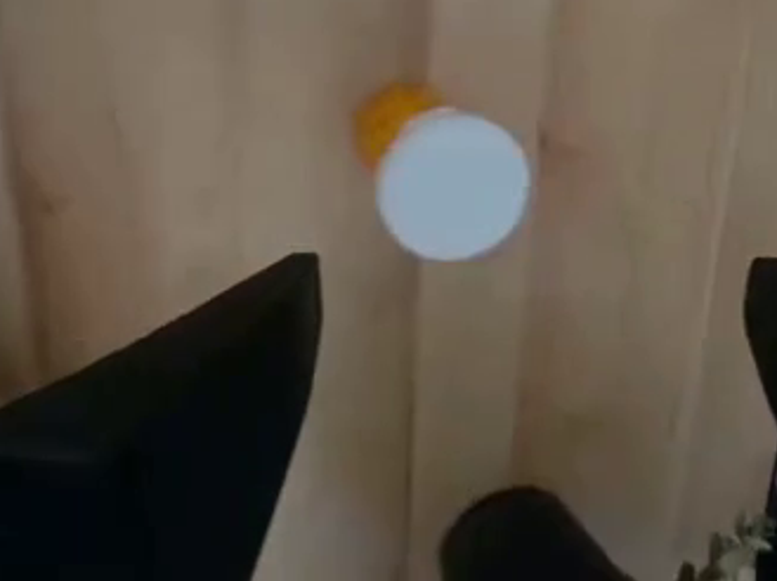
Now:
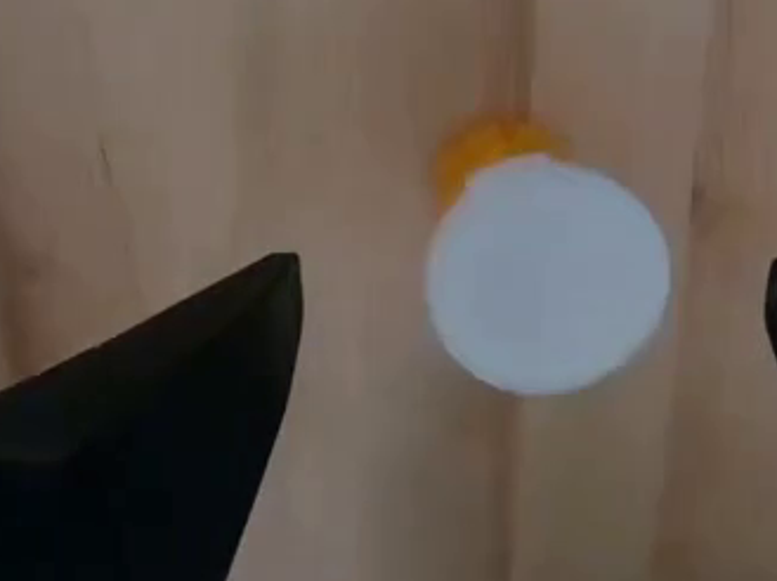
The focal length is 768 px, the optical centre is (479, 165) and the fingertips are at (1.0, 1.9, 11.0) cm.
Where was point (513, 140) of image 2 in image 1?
[415, 100]
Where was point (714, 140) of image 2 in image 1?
[553, 102]
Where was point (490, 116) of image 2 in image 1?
[398, 84]
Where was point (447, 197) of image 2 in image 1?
[374, 139]
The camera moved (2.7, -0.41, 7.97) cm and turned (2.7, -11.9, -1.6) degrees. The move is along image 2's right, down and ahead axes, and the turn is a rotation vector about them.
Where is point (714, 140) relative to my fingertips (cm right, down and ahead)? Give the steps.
In image 1: (553, 102)
Lens distortion: small
Corrected for the turn = (553, 102) rotated by (-2.7, 11.9, 1.6) degrees = (721, 141)
Shift in x = 721 − 714 = 7 px, too small to triangulate
Depth by eye ≈ 20.9 cm
Right of the camera = (x − centre x) × depth / focal length = (714 − 479) × 20.9 / 768 = 6.4 cm
Down from the camera = (y − centre y) × depth / focal length = (140 − 165) × 20.9 / 768 = -0.7 cm
Offset = (right, down, depth) − fingertips = (6.4, -0.7, 20.9) − (1.0, 1.9, 11.0) = (5.4, -2.6, 9.9) cm
If I closed now, would that point be between the fingertips? no
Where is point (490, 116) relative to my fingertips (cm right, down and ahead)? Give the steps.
In image 1: (398, 84)
Lens distortion: small
Corrected for the turn = (398, 84) rotated by (-2.7, 11.9, 1.6) degrees = (560, 121)
Shift in x = 560 − 490 = 70 px
Pixels from centre = 560 − 479 = 81 px
Depth = (focal length × move right − pixels from centre × move ahead) / shift = (768 × 2.7 − 81 × 7.97) / 70 = (2073.6 − 645.57) / 70 = 1428.03 / 70 = 20.4 cm
Right of the camera = (x − centre x) × depth / focal length = (490 − 479) × 20.4 / 768 = 0.3 cm
Down from the camera = (y − centre y) × depth / focal length = (116 − 165) × 20.4 / 768 = -1.3 cm
Offset = (right, down, depth) − fingertips = (0.3, -1.3, 20.4) − (1.0, 1.9, 11.0) = (-0.7, -3.2, 9.4) cm
If I closed now, would that point be between the fingertips? no
